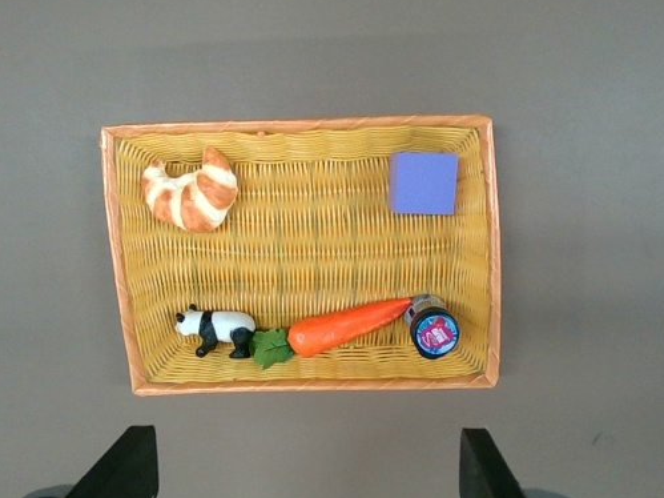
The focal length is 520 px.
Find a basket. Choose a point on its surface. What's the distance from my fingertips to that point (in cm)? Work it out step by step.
Where the fingertips would meet: at (308, 459), depth ≈ 16.4 cm
Basket: at (312, 241), depth ≈ 58.7 cm
Ahead = object depth - fingertip depth = 58.7 - 16.4 = 42.3 cm
Right of the fingertips ≈ -2.2 cm
Down from the fingertips ≈ -8.8 cm
Straight-line distance = sqrt(ahead^2 + right^2 + down^2) = sqrt(42.3^2 + (-2.2)^2 + (-8.8)^2) = 43.3 cm
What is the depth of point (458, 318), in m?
0.584
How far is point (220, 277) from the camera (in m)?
0.594
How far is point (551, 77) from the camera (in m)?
0.566
